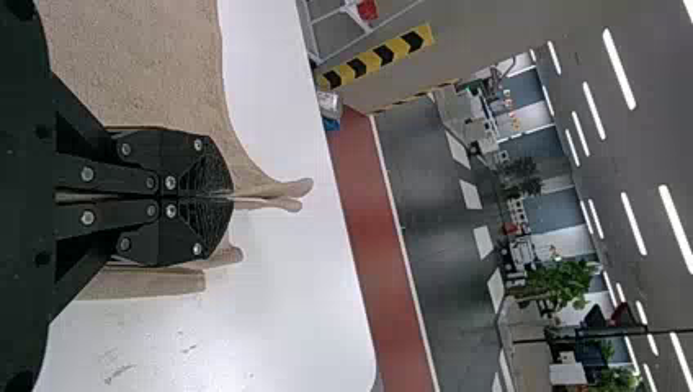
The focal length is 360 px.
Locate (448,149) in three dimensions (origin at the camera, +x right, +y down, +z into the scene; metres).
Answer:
(1.756, -0.819, 6.440)

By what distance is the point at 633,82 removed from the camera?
193.50 inches

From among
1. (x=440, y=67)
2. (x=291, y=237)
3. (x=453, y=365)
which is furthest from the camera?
(x=453, y=365)

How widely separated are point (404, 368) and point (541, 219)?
38.930 ft

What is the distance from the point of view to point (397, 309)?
2.688 metres

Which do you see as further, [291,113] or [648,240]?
[648,240]

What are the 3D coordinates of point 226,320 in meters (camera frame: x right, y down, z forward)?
(-0.101, 0.102, 0.285)

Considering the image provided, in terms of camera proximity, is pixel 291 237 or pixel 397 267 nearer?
pixel 291 237

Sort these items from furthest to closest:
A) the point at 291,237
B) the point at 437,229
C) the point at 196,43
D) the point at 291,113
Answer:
the point at 437,229 → the point at 291,113 → the point at 291,237 → the point at 196,43

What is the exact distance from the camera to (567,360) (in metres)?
10.798

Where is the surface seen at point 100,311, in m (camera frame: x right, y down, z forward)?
(-0.149, 0.069, 0.208)

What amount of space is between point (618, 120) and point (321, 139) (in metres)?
7.291

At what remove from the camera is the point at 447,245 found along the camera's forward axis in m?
4.462

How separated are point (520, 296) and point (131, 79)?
28.314 feet

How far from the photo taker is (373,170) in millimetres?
3039

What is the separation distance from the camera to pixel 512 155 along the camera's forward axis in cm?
1251.2

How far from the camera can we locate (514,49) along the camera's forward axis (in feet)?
7.938

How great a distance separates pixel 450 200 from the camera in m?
5.417

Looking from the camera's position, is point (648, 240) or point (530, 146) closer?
point (648, 240)

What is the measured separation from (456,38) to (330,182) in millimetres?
1976

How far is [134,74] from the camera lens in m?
0.270

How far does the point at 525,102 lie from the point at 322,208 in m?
12.418

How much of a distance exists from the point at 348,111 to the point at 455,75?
0.859m
